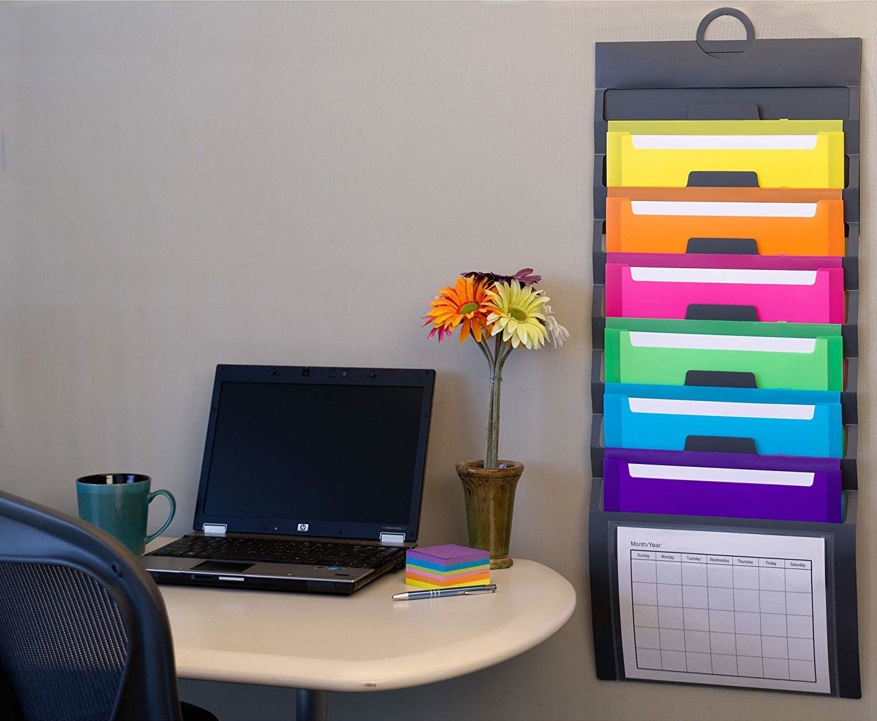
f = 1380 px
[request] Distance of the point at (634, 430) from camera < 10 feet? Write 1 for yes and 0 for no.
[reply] 1
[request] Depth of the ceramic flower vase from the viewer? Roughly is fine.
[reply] 6 feet
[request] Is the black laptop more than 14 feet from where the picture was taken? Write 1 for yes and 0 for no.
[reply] 0
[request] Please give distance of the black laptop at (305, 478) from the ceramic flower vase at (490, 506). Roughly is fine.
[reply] 1 foot
